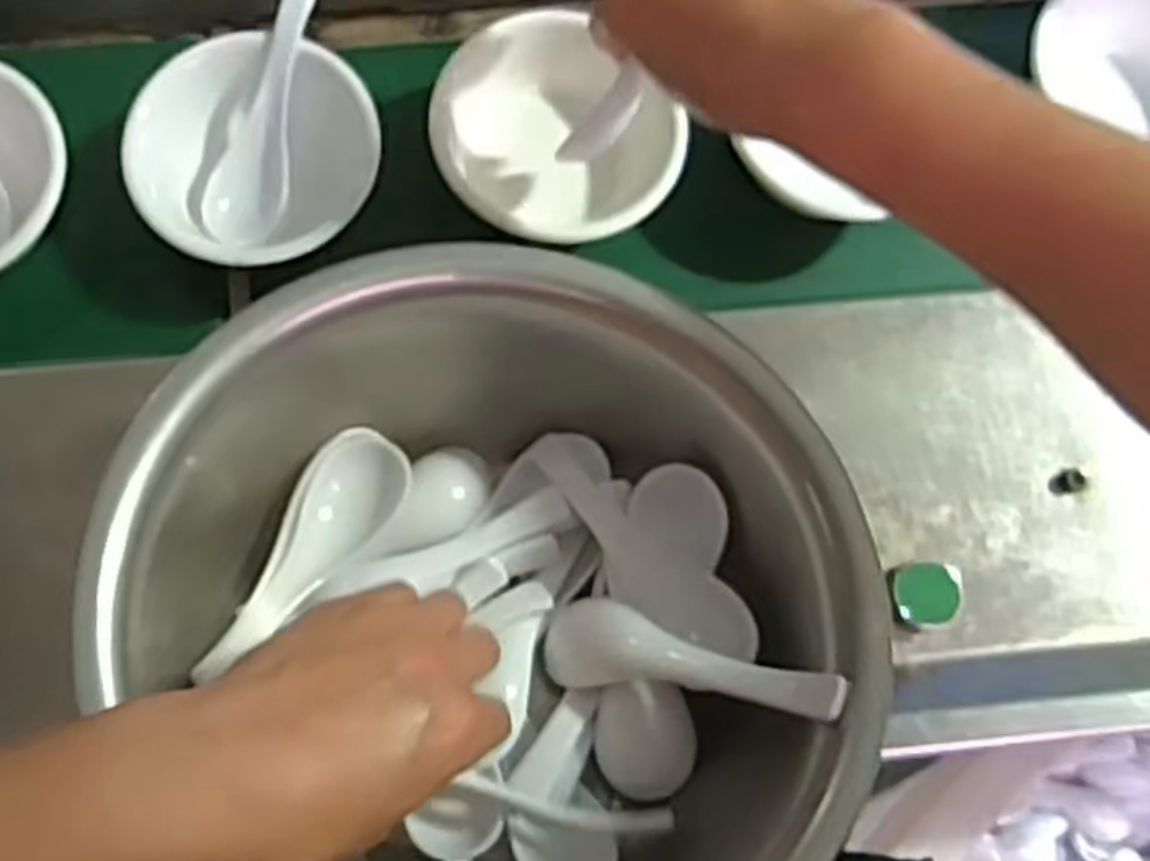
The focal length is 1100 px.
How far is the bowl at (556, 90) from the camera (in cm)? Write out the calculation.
Opposite edges: (463, 43), (644, 223)
Actual size ≈ 11.9 cm
Size in the image = √((644 - 463)² + (223 - 43)²) = 255 px
Depth = focal length · actual size / size in the image = 1100 · 11.9 / 255 = 51.3 cm
